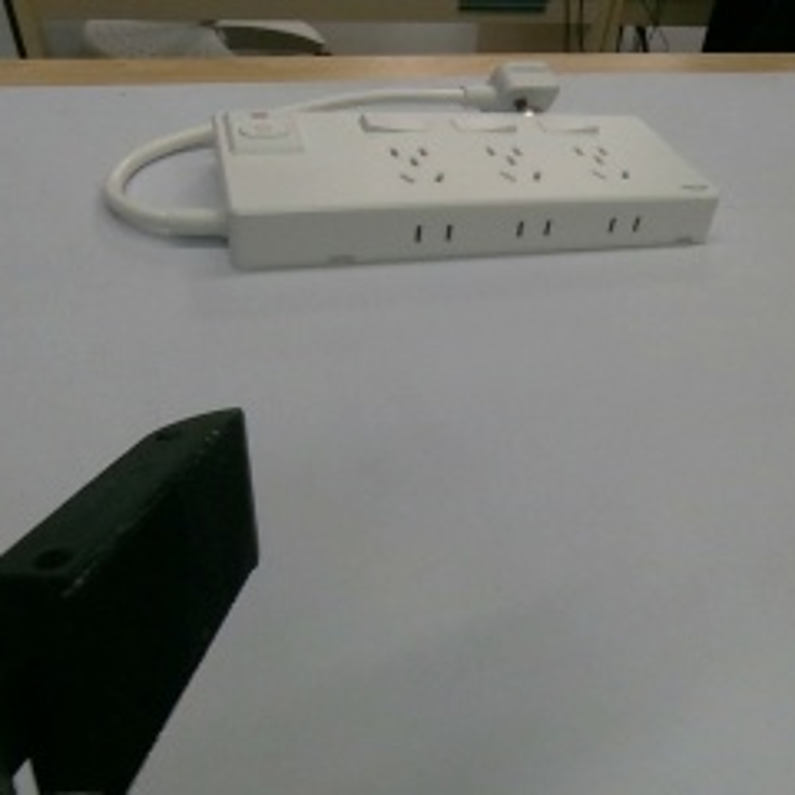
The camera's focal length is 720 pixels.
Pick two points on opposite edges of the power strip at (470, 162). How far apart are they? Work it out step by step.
Real size ≈ 25.6 cm
Edge pixels: (107, 184), (672, 150)
Apparent size = √((672 − 107)² + (184 − 150)²) = 566 px
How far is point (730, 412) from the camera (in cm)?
25.7
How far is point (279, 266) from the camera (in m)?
0.276
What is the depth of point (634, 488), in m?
0.223
